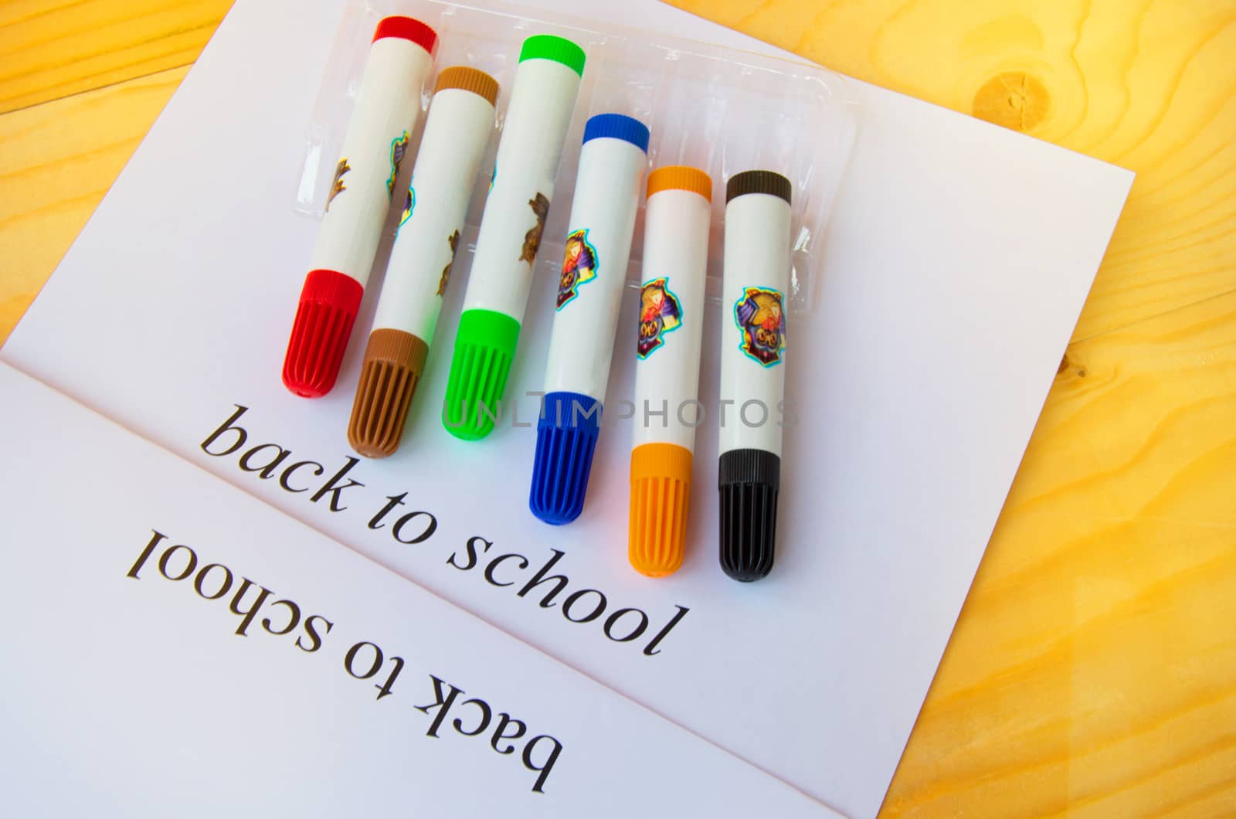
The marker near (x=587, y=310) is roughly 0.015 meters across.
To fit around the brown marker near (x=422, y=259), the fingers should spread 0.014 meters.
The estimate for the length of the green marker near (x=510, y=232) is 0.096 meters.
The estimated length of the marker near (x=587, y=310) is 0.095 meters.
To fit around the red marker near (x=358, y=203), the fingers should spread 0.015 meters.
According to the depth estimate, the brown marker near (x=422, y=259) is 0.300 meters from the camera.
